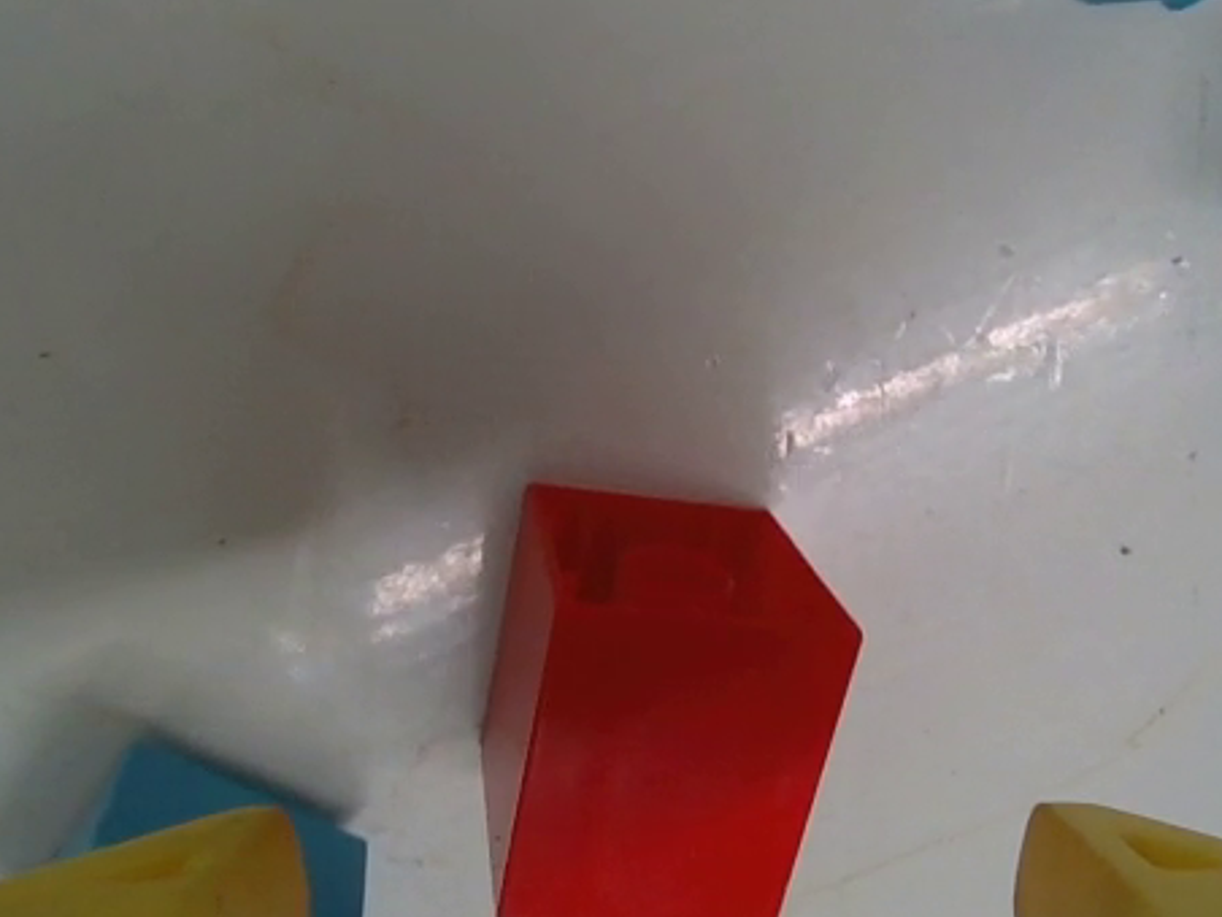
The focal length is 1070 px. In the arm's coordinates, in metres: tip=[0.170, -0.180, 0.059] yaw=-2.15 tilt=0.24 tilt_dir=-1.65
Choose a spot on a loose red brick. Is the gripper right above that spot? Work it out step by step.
Loose red brick: at (663, 712)
Spot straight below the gripper: (630, 771)
Gap right in the picture ≈ 0.004 m
Gap up in the picture ≈ 0.007 m
Picture right, in the arm's axes = (cos(yaw), sin(yaw)) = (cos(-2.15), sin(-2.15)) = (-0.547, -0.837)
Picture up, in the arm's axes = (-sin(yaw), cos(yaw)) = (0.837, -0.547)
Move = gap right · picture right + gap up · picture up = 0.004 · (-0.547, -0.837) + 0.007 · (0.837, -0.547) = (0.004, -0.007) m
New position = tip + move = (0.170, -0.180) + (0.004, -0.007) = (0.174, -0.187) m
Length of the move = √(0.004² + (-0.007)²) = 0.008 m
Lined up (within 0.02 m)? 0.008 < 0.02, so yes
